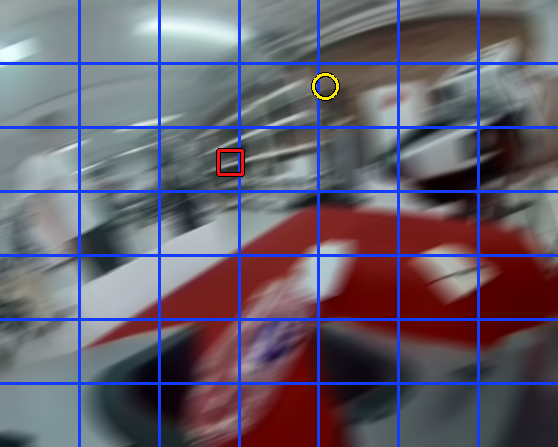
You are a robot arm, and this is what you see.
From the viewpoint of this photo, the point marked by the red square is 3.8 m away.
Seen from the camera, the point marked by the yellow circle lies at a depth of 2.3 m.
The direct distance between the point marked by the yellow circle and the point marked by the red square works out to 2.4 m.
